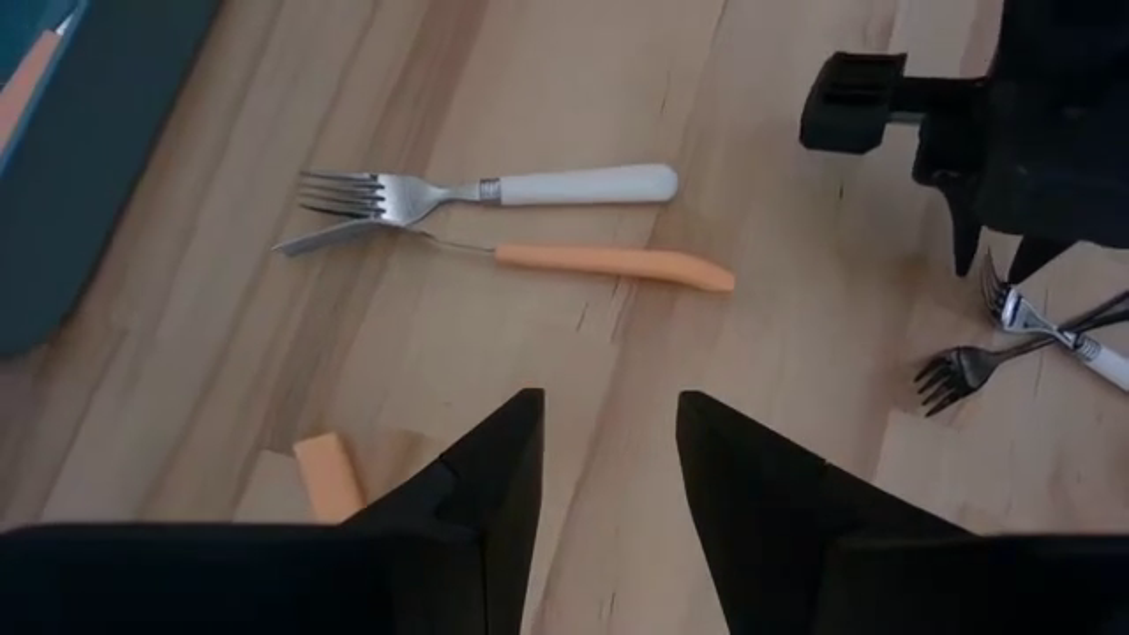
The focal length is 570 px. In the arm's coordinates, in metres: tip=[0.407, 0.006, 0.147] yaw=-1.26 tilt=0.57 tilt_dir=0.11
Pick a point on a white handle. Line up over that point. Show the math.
White handle: at (628, 184)
Going straight down, the gripper lands at: (551, 434)
Offset right in the image ~ 0.035 m
Offset up in the image ~ 0.116 m
Image right, in the arm's axes = (cos(yaw), sin(yaw)) = (cos(-1.26), sin(-1.26)) = (0.306, -0.952)
Image up, in the arm's axes = (-sin(yaw), cos(yaw)) = (0.952, 0.306)
Move = offset right * image right + offset up * image up = 0.035 * (0.306, -0.952) + 0.116 * (0.952, 0.306) = (0.121, 0.002) m
Goal = tip + move = (0.407, 0.006) + (0.121, 0.002) = (0.528, 0.008) m
Distance to move = sqrt(0.121**2 + 0.002**2) = 0.121 m
Lined up already (within 0.02 m)? 0.121 >= 0.02, so no
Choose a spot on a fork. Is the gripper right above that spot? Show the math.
Fork: at (1016, 316)
Going straight down, the gripper lands at: (551, 434)
Offset right in the image ~ 0.242 m
Offset up in the image ~ 0.059 m
Image right, in the arm's axes = (cos(yaw), sin(yaw)) = (cos(-1.26), sin(-1.26)) = (0.306, -0.952)
Image up, in the arm's axes = (-sin(yaw), cos(yaw)) = (0.952, 0.306)
Move = offset right * image right + offset up * image up = 0.242 * (0.306, -0.952) + 0.059 * (0.952, 0.306) = (0.130, -0.212) m
Goal = tip + move = (0.407, 0.006) + (0.130, -0.212) = (0.537, -0.206) m
Distance to move = sqrt(0.130**2 + (-0.212)**2) = 0.249 m
Lined up (within 0.02 m)? 0.249 >= 0.02, so no
